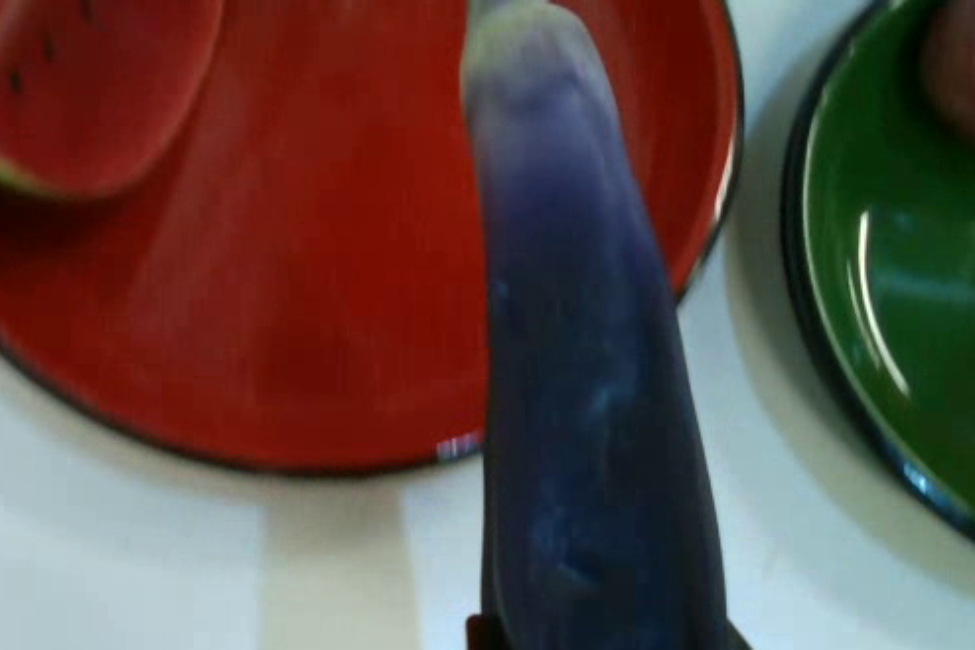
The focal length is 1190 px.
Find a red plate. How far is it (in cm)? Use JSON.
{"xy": [271, 307], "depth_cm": 35.8}
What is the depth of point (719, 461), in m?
0.357
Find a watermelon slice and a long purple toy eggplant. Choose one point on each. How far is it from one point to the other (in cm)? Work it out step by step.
Watermelon slice: pixel (60, 97), depth ≈ 30.8 cm
Long purple toy eggplant: pixel (604, 583), depth ≈ 15.3 cm
Difference in the image plane ≈ 15.7 cm
Depth difference = 30.8 - 15.3 = 15.5 cm
Distance = sqrt(difference in the image plane^2 + depth difference^2) = sqrt(15.7^2 + 15.5^2) = 22.1 cm
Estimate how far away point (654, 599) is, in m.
0.152
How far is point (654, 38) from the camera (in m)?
0.367
